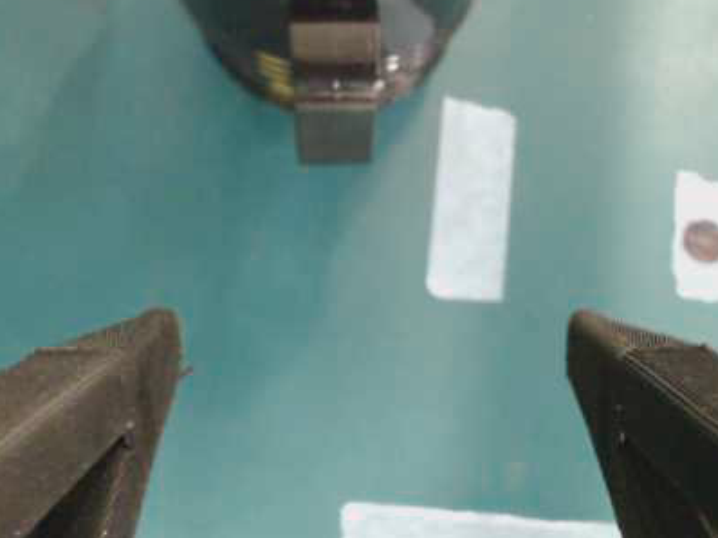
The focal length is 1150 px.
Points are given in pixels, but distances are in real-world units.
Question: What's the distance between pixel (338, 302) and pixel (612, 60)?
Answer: About 0.095 metres.

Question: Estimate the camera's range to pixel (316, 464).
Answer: Looks like 0.260 metres.

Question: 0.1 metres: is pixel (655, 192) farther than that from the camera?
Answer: Yes

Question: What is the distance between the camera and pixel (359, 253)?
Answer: Its depth is about 0.275 metres.

